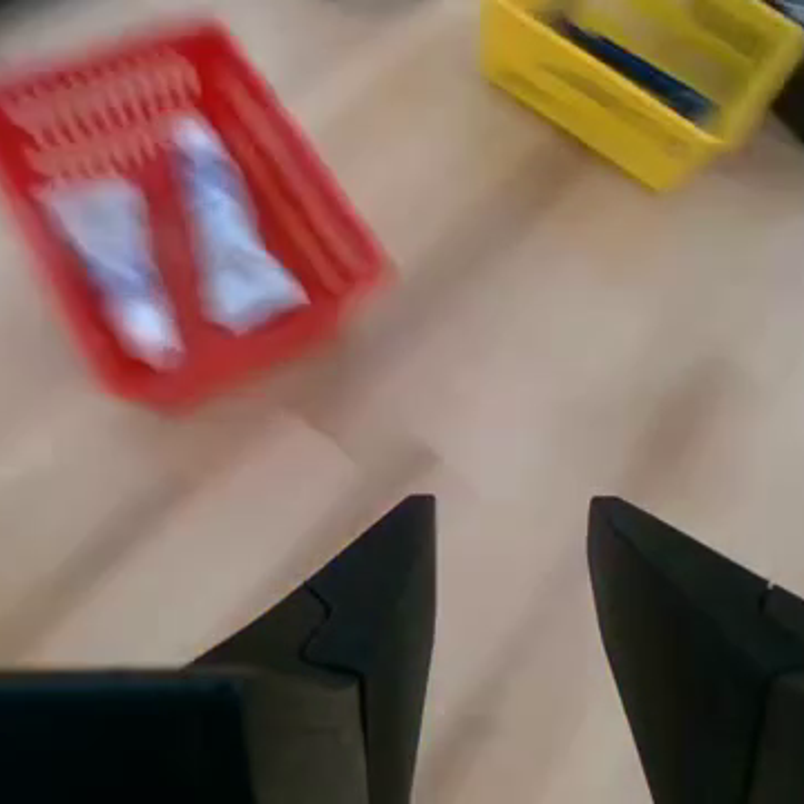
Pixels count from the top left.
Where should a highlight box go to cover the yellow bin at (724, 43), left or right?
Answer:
right
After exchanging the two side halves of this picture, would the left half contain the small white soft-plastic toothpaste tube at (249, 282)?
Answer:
no
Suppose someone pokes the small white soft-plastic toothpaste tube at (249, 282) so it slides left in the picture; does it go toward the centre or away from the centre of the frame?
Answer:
away from the centre
